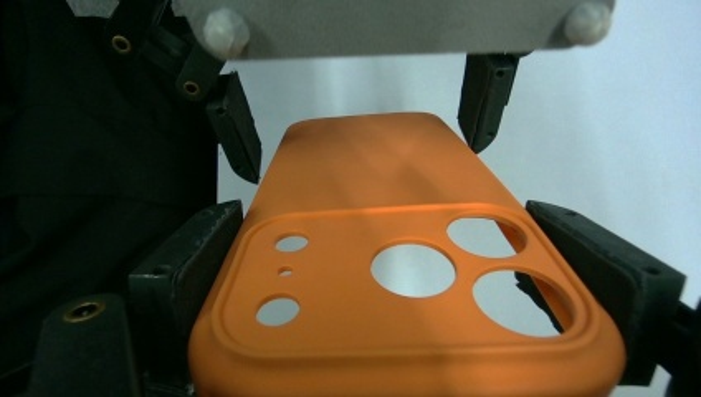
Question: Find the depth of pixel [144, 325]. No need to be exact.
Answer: 0.06 metres.

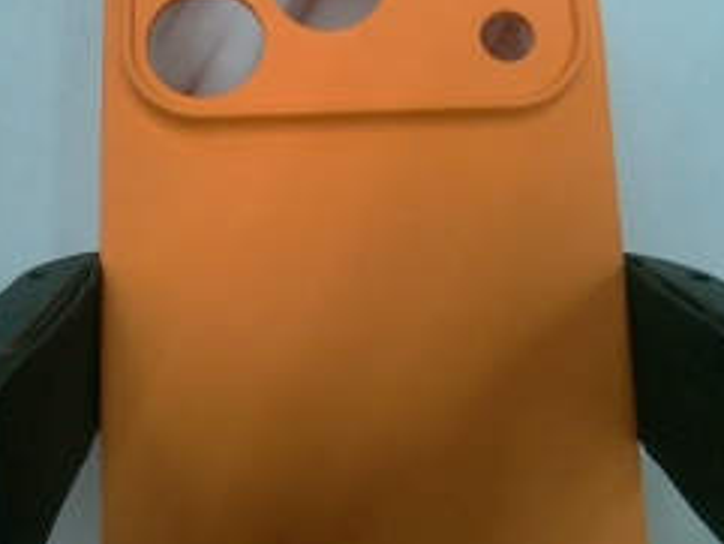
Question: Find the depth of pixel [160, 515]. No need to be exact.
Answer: 0.08 metres.

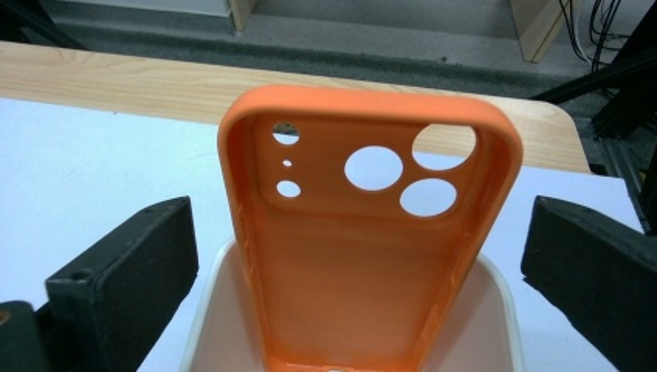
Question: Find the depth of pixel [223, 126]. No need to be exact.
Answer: 0.07 metres.

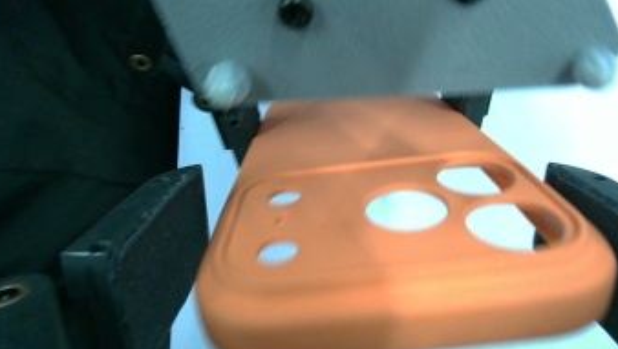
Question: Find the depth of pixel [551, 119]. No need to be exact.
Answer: 0.24 metres.

